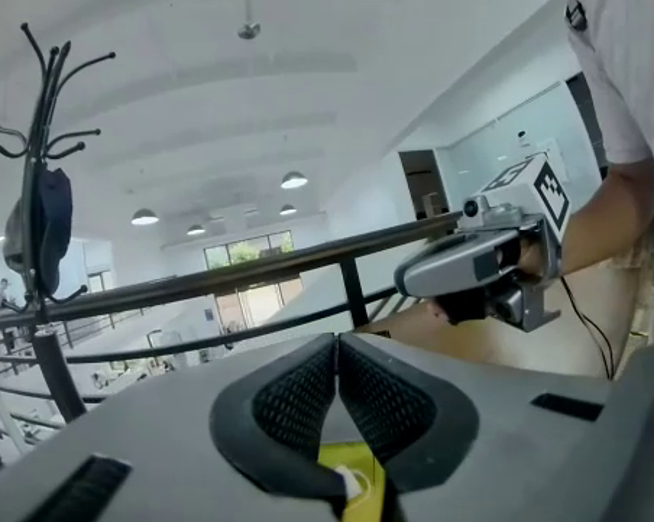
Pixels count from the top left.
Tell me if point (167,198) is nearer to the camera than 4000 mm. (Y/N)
N

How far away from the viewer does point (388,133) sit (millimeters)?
It's 3407 mm away.

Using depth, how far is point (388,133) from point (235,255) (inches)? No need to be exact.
247 in

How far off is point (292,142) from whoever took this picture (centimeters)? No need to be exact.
Approximately 522 cm.

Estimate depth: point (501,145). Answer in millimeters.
3267 mm, roughly.

